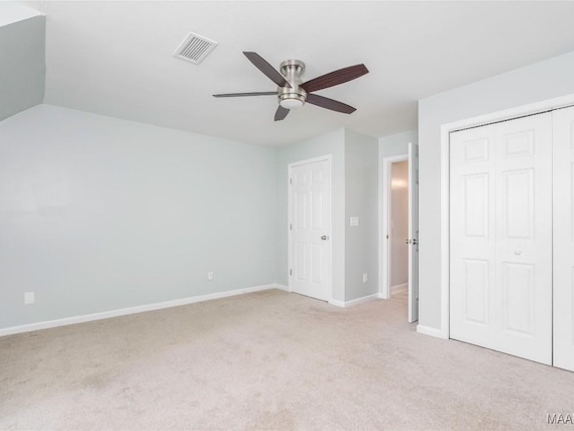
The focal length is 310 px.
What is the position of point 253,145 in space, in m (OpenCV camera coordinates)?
(-0.56, -1.18, 5.24)

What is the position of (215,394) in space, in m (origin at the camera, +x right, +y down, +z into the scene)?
(-0.49, 1.23, 2.14)

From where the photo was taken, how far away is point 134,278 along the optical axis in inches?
159

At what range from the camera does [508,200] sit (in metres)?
2.74

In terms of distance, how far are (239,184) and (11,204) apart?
281 cm

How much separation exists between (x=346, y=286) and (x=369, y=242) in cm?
82

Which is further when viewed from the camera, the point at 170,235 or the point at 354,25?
the point at 170,235

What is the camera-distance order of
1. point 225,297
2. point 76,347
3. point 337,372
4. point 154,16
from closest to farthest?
point 154,16
point 337,372
point 76,347
point 225,297

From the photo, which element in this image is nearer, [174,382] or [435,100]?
[174,382]

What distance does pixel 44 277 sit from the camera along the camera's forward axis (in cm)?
345

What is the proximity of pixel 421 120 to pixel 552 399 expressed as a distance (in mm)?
2588

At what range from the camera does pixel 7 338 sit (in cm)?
315

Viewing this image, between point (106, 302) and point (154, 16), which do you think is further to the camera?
point (106, 302)

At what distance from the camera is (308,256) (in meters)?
4.88

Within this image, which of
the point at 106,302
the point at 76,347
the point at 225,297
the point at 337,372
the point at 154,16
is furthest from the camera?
the point at 225,297

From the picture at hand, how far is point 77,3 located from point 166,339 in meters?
2.82

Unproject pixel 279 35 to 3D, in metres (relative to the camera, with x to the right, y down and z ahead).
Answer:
(-0.05, -1.26, 2.16)

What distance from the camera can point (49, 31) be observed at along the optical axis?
2.11 meters

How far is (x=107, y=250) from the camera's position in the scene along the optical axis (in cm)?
386

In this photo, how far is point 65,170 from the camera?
11.8 feet

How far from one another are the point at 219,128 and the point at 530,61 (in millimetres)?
3457

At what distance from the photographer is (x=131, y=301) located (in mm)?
4015

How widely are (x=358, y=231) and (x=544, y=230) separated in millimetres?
2269
